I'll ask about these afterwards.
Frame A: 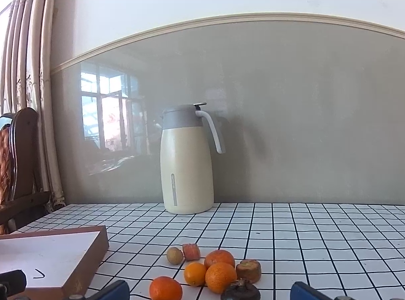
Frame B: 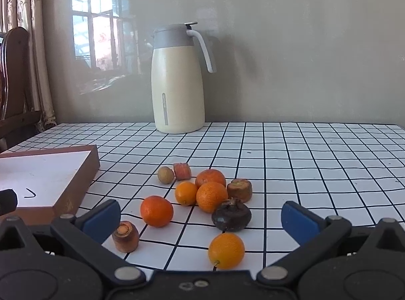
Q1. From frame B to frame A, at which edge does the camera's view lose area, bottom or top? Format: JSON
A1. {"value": "bottom"}

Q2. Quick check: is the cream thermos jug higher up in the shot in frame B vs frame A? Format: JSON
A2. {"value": "yes"}

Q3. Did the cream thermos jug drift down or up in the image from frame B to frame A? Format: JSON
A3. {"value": "down"}

